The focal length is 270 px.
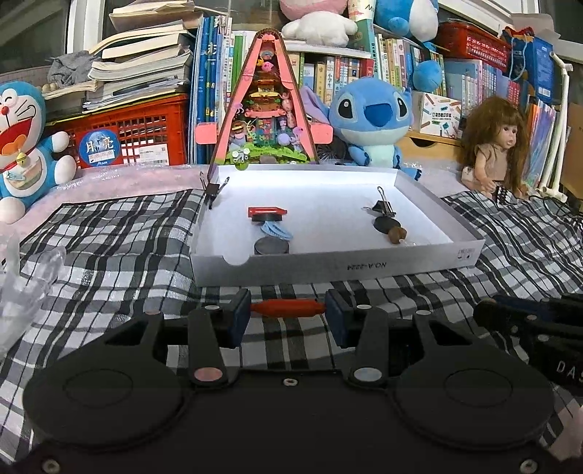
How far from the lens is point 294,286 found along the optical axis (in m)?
0.226

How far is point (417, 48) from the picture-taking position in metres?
0.488

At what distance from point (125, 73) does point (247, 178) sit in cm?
30.8

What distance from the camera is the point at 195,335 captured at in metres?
0.077

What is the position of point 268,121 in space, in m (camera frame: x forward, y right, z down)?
(0.397, -0.033, -0.168)

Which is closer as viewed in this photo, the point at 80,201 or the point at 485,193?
the point at 80,201

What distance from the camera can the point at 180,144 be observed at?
45.5 cm

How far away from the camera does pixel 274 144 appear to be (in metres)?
0.423

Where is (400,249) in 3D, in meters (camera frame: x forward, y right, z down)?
(0.225, 0.097, 0.017)

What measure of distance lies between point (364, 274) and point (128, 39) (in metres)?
0.522

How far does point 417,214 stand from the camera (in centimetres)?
35.5

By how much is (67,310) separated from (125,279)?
6.7cm

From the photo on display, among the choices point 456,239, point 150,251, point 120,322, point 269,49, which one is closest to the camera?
point 120,322

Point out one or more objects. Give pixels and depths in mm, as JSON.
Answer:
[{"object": "white shallow box", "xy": [328, 264], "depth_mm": 220}, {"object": "doll", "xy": [499, 146], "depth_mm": 450}, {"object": "red crate", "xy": [131, 139], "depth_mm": 433}, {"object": "checked cloth", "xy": [109, 248], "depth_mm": 246}, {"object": "pink triangular model", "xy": [264, 109], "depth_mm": 388}, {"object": "black binder clip", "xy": [383, 208], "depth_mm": 328}]

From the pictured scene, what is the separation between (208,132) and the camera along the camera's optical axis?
0.416 metres

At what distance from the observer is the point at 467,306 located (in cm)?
20.0

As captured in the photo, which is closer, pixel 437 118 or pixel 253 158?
pixel 253 158

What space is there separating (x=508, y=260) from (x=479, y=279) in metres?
0.083
